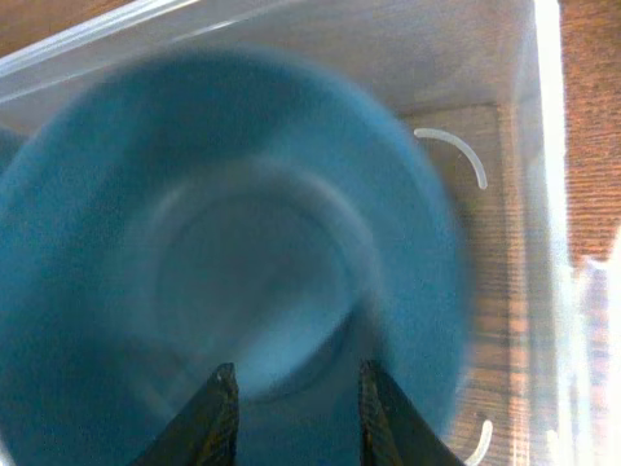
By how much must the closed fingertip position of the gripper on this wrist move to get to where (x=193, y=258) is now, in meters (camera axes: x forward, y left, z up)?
(0.092, 0.047, 0.023)

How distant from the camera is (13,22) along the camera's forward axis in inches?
13.66

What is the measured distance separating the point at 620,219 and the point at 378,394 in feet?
0.427

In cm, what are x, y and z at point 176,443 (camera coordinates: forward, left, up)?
(6.1, 2.0, -3.1)

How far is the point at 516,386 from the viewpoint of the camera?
6.40 inches

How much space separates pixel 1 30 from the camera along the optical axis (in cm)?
35.5

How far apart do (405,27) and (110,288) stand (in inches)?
6.23

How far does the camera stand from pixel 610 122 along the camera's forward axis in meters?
0.161

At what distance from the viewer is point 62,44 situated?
0.148 m

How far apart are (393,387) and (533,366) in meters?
0.108

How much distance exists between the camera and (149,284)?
0.603 ft

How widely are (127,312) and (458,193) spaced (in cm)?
15.0

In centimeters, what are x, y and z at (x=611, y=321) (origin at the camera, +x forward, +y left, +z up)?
(15.3, -10.6, -3.1)

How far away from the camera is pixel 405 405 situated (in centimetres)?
7.4

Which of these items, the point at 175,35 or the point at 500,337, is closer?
the point at 175,35

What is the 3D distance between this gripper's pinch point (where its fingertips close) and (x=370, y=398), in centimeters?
2.4

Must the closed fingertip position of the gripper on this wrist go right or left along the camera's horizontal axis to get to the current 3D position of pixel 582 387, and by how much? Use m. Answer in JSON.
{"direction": "right", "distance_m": 0.103}

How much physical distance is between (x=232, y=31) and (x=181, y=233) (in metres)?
0.090

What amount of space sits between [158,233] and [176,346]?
0.167 feet

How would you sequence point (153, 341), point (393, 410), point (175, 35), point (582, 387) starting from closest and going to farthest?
point (393, 410)
point (175, 35)
point (582, 387)
point (153, 341)

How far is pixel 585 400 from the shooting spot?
154mm

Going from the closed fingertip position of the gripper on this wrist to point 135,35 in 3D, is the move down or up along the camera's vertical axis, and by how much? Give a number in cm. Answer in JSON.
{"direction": "up", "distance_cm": 10.1}

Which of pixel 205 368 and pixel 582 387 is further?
pixel 205 368

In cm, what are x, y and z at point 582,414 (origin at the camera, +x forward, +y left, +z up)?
(15.4, -9.7, -6.5)

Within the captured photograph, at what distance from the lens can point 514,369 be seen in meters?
0.163

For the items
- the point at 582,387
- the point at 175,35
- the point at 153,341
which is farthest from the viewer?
the point at 153,341
